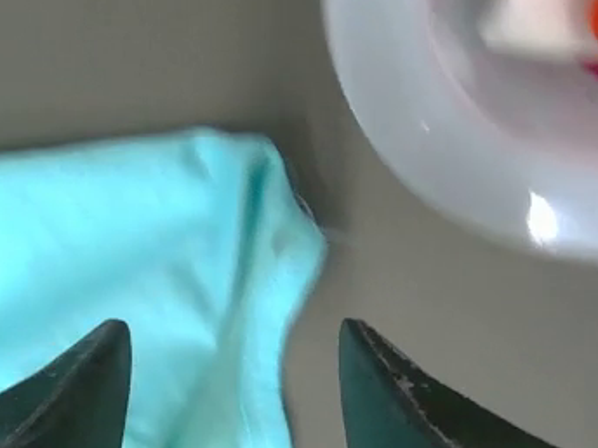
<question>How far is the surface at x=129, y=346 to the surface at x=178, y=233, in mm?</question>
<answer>Straight line: 74 mm.</answer>
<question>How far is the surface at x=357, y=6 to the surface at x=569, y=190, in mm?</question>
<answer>Straight line: 41 mm.</answer>
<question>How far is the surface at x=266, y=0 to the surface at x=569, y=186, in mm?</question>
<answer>Straight line: 121 mm.</answer>
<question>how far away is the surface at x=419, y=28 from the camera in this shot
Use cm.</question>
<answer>Close to 10.0 cm.</answer>
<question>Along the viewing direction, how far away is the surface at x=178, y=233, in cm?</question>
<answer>Around 21.1 cm.</answer>
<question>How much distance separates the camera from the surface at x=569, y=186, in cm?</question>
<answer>It's roughly 10.2 cm from the lens.</answer>
